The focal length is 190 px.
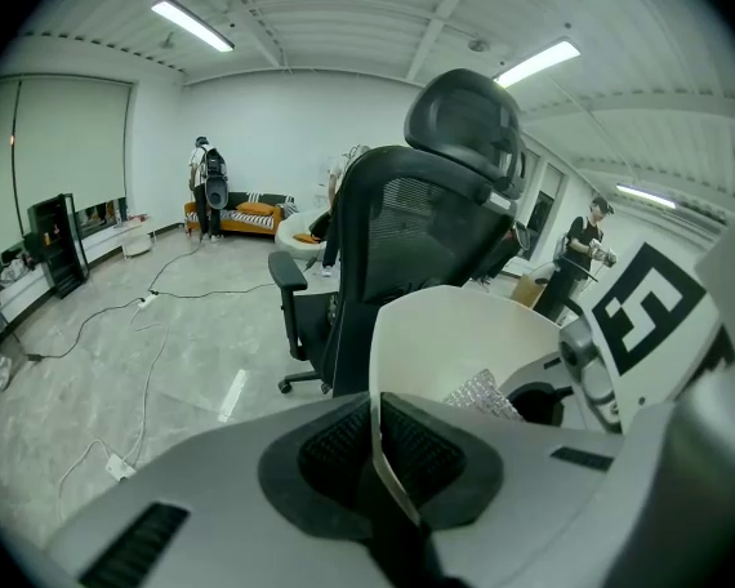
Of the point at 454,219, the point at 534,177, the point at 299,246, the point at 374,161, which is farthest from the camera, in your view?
the point at 534,177

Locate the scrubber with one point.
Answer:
[482, 393]

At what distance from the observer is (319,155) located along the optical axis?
2.68m

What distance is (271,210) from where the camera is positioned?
102.05 inches

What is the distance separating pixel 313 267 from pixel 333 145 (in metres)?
2.06

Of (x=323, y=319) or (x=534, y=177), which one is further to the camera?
(x=534, y=177)

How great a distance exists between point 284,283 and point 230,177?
3687 mm

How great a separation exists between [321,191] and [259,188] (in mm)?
1100

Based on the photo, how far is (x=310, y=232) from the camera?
2.54 meters

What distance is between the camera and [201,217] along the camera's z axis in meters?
2.33

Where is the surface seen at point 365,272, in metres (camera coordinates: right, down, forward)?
(-0.003, -0.037, 0.337)

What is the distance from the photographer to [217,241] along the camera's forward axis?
96.10 inches

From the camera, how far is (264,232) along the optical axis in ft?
8.63

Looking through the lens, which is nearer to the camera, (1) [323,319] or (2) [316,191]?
(1) [323,319]

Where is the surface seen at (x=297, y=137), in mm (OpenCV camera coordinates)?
(-1127, -2479, 2517)

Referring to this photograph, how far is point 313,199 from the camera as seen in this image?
3.02m

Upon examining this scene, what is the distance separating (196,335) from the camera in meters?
1.07

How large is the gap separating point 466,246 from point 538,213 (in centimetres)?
464.9

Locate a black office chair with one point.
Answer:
(409, 248)
